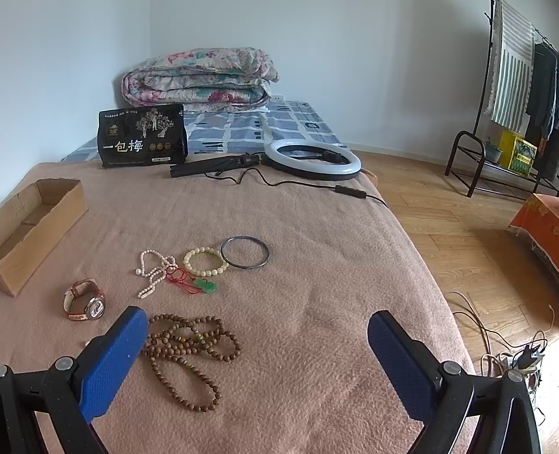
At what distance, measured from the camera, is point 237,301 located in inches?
12.21

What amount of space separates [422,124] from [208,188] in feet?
6.094

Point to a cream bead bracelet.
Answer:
(206,261)

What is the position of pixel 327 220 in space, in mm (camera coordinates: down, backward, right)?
(-12, -468, 85)

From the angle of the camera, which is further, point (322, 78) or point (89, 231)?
point (322, 78)

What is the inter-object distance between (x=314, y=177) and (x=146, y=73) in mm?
998

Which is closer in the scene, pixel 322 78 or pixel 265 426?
pixel 265 426

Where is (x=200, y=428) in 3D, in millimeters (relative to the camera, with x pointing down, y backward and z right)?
(183, -183, -66)

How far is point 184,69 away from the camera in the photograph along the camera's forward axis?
3.304 ft

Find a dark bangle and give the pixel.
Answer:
[245,259]

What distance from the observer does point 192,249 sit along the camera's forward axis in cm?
37.7

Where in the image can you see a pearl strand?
(154, 272)

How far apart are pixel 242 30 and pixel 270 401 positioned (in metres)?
1.771

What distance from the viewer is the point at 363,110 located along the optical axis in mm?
1663

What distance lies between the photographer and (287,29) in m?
1.321

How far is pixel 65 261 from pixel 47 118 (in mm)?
668

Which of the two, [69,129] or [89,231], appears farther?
[69,129]

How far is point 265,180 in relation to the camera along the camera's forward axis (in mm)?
580

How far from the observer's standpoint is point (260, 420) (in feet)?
0.647

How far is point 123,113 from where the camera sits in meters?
0.540

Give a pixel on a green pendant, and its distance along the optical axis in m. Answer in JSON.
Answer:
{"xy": [206, 285], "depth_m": 0.322}
